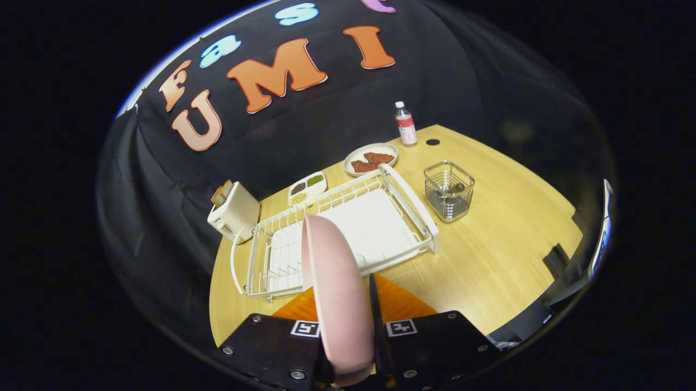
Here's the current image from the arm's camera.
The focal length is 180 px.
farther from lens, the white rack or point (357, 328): The white rack
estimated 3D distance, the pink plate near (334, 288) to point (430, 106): 88 cm
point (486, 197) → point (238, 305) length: 72 cm
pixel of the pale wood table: (489, 260)
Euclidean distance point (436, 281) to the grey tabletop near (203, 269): Grey tabletop not visible
